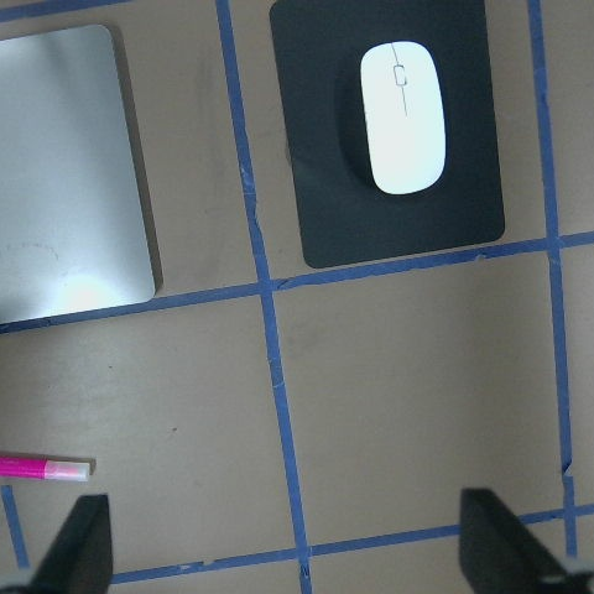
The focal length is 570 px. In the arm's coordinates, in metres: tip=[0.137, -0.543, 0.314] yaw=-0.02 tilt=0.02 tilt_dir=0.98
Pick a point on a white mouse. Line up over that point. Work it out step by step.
White mouse: at (402, 99)
Spot straight below the gripper: (253, 335)
Error right in the picture ≈ 0.112 m
Error up in the picture ≈ 0.178 m
Picture right, in the arm's axes = (cos(yaw), sin(yaw)) = (cos(-0.02), sin(-0.02)) = (1.000, -0.020)
Picture up, in the arm's axes = (-sin(yaw), cos(yaw)) = (0.020, 1.000)
Move = error right * picture right + error up * picture up = 0.112 * (1.000, -0.020) + 0.178 * (0.020, 1.000) = (0.116, 0.176) m
Target = tip + move = (0.137, -0.543) + (0.116, 0.176) = (0.253, -0.367) m
Distance to move = sqrt(0.116^2 + 0.176^2) = 0.211 m
Lined up to begin with (within 0.02 m)? 0.211 >= 0.02, so no
